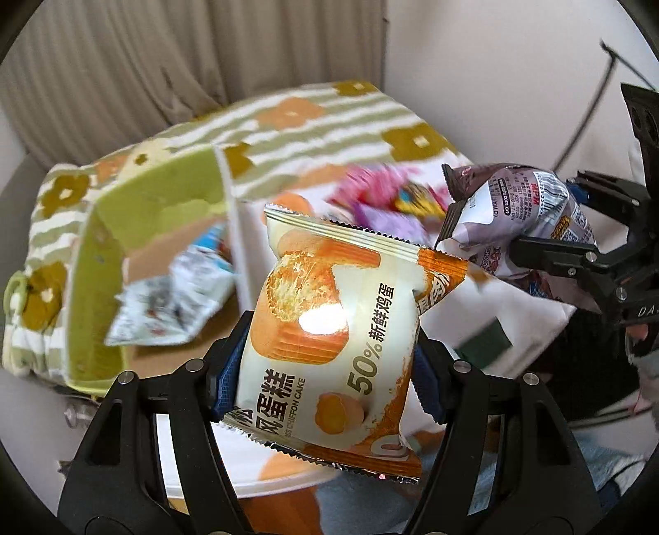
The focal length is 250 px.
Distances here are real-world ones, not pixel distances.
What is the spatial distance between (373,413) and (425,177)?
1.505ft

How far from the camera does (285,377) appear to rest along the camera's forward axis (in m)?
0.08

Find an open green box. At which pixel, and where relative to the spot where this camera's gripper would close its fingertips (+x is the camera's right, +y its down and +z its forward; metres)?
(124,255), offset (-0.373, -0.030, 0.221)

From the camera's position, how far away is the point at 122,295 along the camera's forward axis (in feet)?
0.81

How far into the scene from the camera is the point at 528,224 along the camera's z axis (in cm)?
10.1

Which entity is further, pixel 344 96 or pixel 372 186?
pixel 344 96

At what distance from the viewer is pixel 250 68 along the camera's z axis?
1006 millimetres

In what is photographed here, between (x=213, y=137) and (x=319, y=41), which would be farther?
(x=319, y=41)

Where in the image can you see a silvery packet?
(173, 301)

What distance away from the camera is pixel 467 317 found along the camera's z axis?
0.978 ft

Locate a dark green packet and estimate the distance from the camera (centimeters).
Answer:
[486, 338], 27.7 centimeters

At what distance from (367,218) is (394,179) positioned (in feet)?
0.28

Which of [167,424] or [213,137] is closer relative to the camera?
[167,424]

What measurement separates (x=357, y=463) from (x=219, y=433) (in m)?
0.25

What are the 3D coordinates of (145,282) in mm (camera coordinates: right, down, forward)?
(-243, 39, 271)

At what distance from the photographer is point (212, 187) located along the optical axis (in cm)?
38.0

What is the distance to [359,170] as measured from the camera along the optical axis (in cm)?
35.0

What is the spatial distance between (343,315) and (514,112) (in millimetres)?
963

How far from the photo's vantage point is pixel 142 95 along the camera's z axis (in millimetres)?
836

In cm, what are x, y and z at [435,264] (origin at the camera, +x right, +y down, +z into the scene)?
(4.6, 0.5, 10.5)
